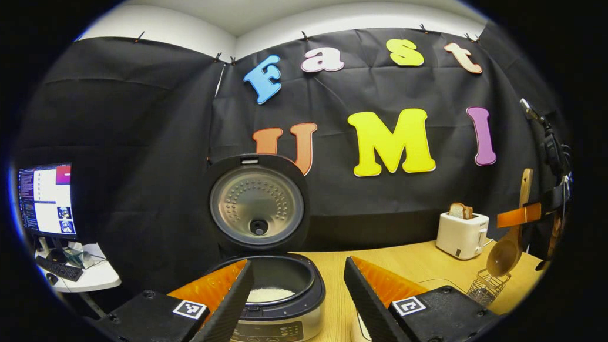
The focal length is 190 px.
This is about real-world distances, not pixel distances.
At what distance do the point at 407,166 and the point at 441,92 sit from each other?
1.397 ft

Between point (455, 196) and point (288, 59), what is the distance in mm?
1123

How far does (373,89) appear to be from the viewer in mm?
698

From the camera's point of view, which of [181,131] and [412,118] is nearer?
[412,118]

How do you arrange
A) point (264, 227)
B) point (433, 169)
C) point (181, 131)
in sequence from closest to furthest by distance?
1. point (264, 227)
2. point (433, 169)
3. point (181, 131)

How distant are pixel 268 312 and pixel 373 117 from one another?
765 millimetres

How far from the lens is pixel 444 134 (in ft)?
1.87

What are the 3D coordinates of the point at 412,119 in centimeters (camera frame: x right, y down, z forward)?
(43.0, -23.9, 62.7)

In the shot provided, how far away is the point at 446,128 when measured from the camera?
1.856ft

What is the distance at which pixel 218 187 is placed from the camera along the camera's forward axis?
335 mm

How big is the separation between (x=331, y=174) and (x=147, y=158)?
83.5 cm

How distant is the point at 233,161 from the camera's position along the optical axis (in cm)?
31.8

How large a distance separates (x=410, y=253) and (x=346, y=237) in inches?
10.84

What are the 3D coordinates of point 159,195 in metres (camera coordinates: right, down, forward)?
(-0.673, 0.119, 0.668)

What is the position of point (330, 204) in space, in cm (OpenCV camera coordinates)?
(10.7, 15.1, 73.2)

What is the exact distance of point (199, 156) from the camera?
0.90 metres

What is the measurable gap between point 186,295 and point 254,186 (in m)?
0.29

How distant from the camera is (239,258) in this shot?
1.077 ft

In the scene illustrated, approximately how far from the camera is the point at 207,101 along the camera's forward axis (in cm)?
94.0

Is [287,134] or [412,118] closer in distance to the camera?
[412,118]

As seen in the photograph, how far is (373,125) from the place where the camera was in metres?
0.69

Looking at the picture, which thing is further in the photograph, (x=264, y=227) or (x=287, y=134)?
(x=287, y=134)

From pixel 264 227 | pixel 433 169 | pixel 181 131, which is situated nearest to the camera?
pixel 264 227
